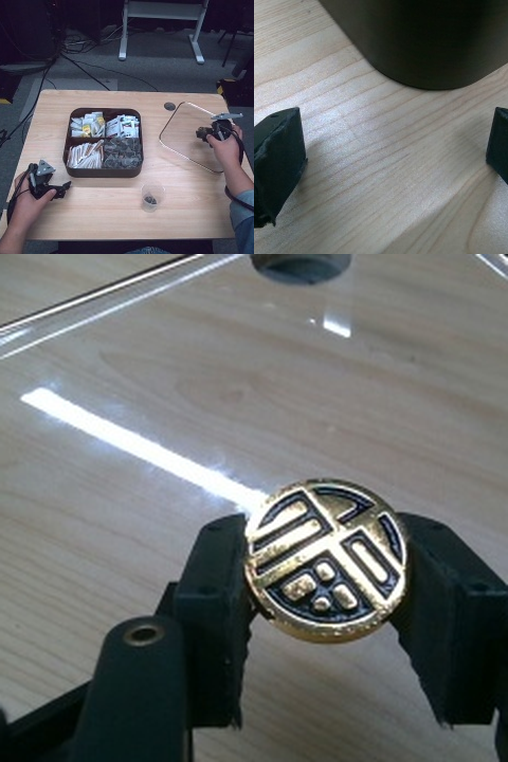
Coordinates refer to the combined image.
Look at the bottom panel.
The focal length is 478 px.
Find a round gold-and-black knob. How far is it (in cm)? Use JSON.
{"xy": [327, 559], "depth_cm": 8.9}
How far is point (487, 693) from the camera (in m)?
0.075
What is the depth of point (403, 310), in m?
0.216
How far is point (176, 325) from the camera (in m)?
0.213
